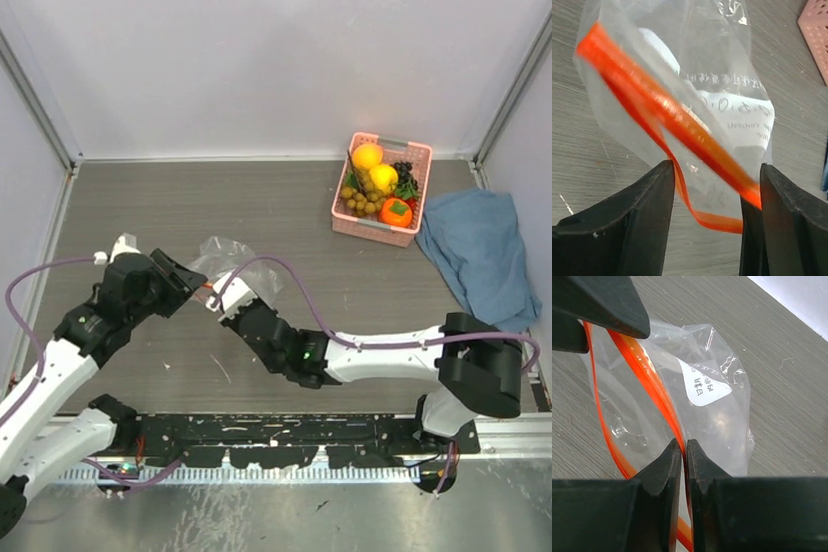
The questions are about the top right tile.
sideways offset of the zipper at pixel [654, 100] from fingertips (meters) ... left 0.027
